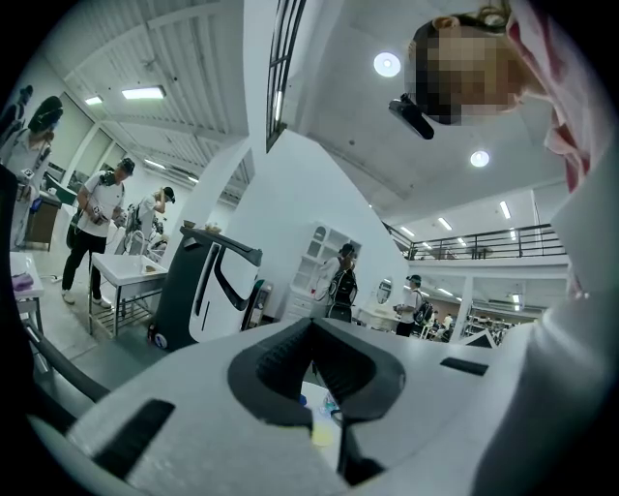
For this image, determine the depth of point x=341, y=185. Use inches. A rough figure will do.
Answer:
107 inches
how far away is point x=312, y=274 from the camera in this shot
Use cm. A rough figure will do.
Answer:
227 centimetres
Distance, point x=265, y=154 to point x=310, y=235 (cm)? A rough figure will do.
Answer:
173 centimetres
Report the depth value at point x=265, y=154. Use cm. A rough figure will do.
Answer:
235 centimetres
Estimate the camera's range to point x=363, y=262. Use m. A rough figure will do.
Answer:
2.68 metres
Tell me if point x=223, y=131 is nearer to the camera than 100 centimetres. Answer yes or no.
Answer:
no
